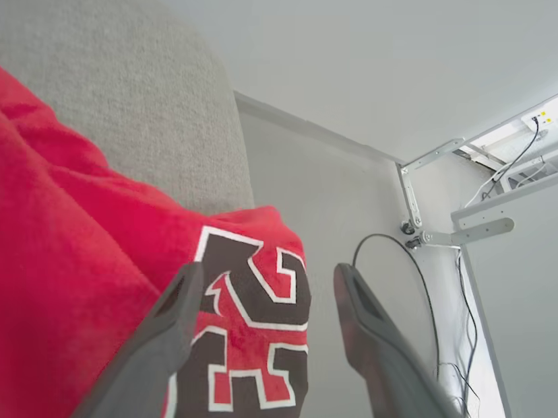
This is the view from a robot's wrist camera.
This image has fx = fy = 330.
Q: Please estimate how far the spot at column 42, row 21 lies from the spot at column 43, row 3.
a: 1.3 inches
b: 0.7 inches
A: b: 0.7 inches
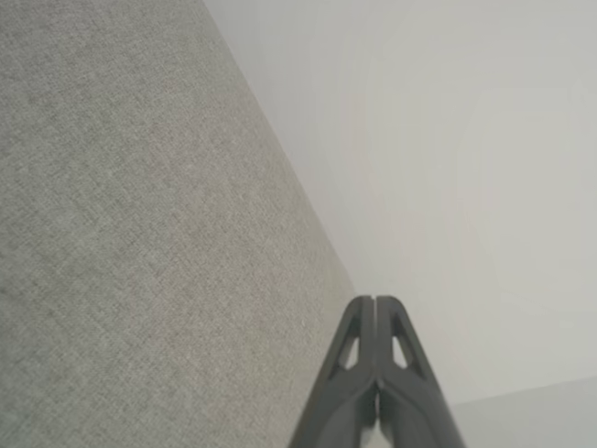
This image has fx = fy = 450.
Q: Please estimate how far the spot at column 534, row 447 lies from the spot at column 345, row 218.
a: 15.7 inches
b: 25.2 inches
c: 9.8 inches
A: b: 25.2 inches
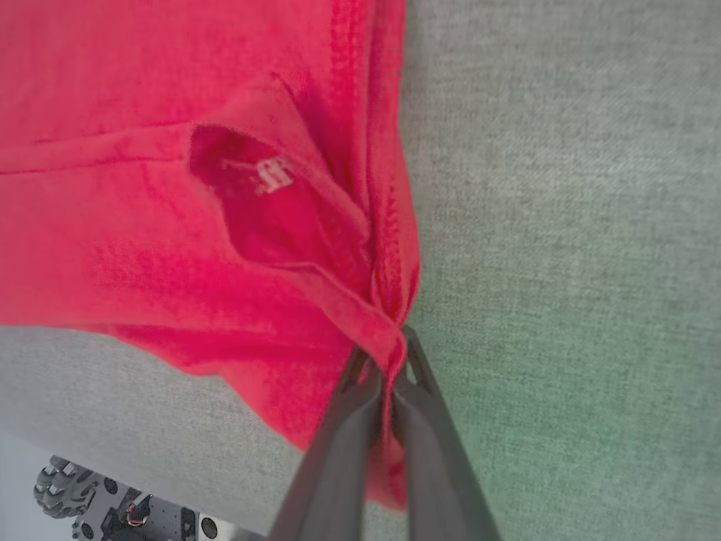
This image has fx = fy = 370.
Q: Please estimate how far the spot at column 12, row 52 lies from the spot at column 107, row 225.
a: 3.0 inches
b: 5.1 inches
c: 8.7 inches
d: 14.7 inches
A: a: 3.0 inches
